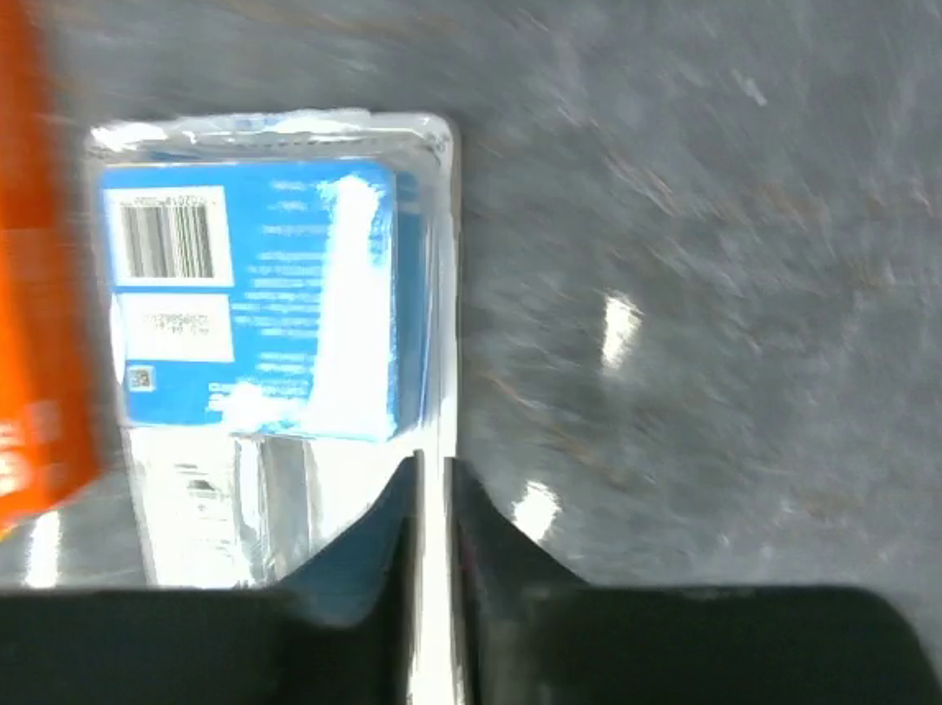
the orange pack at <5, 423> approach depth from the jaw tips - 2.9cm
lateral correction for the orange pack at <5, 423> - left
